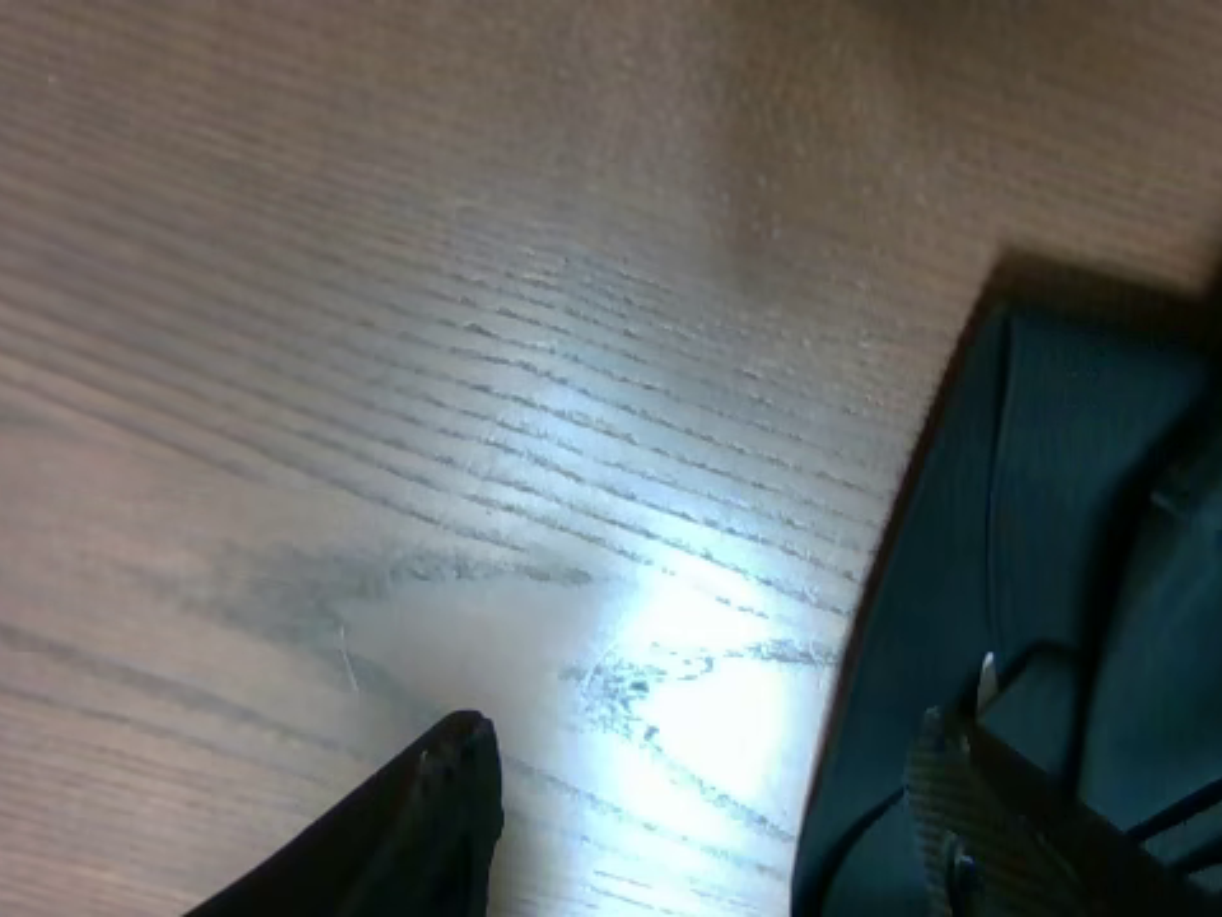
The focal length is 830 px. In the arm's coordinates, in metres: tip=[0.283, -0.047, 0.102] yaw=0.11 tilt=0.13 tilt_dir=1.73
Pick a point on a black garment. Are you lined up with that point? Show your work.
Black garment: at (1218, 548)
Spot straight below the gripper: (707, 450)
Gap right in the picture ≈ 0.116 m
Gap up in the picture ≈ -0.015 m
Picture right, in the arm's axes = (cos(yaw), sin(yaw)) = (cos(0.11), sin(0.11)) = (0.994, 0.110)
Picture up, in the arm's axes = (-sin(yaw), cos(yaw)) = (-0.110, 0.994)
Move = gap right × picture right + gap up × picture up = 0.116 × (0.994, 0.110) + (-0.015) × (-0.110, 0.994) = (0.117, -0.002) m
Goal = tip + move = (0.283, -0.047) + (0.117, -0.002) = (0.400, -0.049) m
Length of the move = √(0.117² + (-0.002)²) = 0.117 m
Lined up (within 0.02 m)? 0.117 ≥ 0.02, so no
